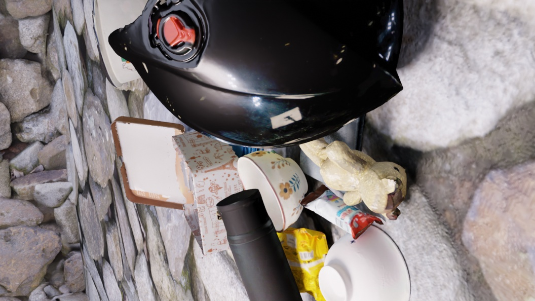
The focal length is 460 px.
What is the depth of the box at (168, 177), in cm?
79.3
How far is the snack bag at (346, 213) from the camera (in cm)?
55.1
